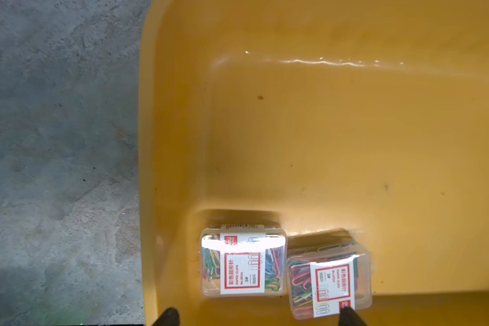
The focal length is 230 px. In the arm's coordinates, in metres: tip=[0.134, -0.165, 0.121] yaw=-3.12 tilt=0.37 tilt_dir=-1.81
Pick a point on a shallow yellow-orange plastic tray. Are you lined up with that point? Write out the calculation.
Shallow yellow-orange plastic tray: pixel (397, 135)
Going straight down, the gripper lands at: (247, 240)
Error right in the image: about 0.133 m
Error up in the image: about 0.078 m
Image right, in the arm's axes = (cos(yaw), sin(yaw)) = (cos(-3.12), sin(-3.12)) = (-1.000, -0.022)
Image up, in the arm's axes = (-sin(yaw), cos(yaw)) = (0.022, -1.000)
Move = error right * image right + error up * image up = 0.133 * (-1.000, -0.022) + 0.078 * (0.022, -1.000) = (-0.131, -0.081) m
New position = tip + move = (0.134, -0.165) + (-0.131, -0.081) = (0.003, -0.246) m
Distance to move = sqrt((-0.131)^2 + (-0.081)^2) = 0.154 m
Lined up (within 0.02 m)? 0.154 >= 0.02, so no
